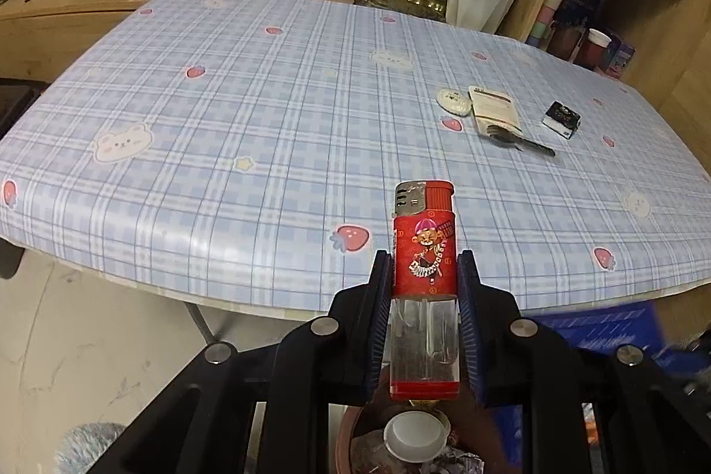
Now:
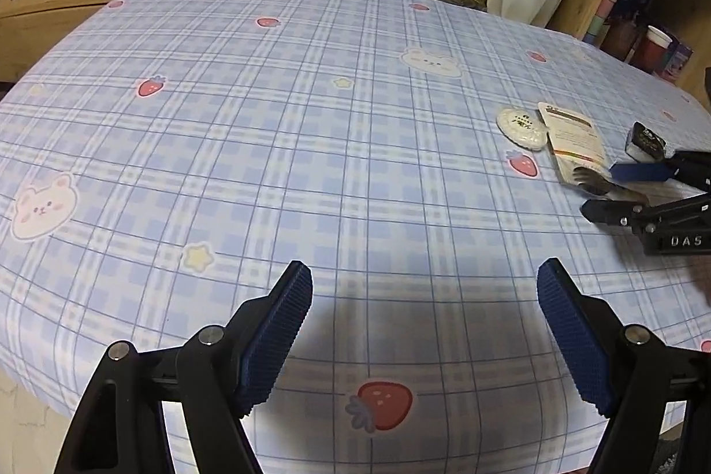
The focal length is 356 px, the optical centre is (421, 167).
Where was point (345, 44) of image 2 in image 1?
[331, 47]
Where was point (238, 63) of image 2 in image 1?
[257, 59]
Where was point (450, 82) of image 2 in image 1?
[405, 73]
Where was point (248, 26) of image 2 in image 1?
[260, 33]
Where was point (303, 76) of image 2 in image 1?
[303, 68]
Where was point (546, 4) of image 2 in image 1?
[493, 14]
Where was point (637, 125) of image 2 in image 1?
[555, 104]
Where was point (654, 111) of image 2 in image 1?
[581, 98]
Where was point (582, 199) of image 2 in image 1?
[493, 145]
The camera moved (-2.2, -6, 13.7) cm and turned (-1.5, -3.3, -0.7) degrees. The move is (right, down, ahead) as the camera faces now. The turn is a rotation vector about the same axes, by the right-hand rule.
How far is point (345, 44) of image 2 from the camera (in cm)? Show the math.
Match in image 1: (331, 47)
Lens distortion: too large to triangulate
Depth by eye ≈ 34.7 cm
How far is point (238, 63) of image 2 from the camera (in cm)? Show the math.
Match in image 1: (257, 59)
Lens distortion: too large to triangulate
Depth by eye ≈ 28.0 cm
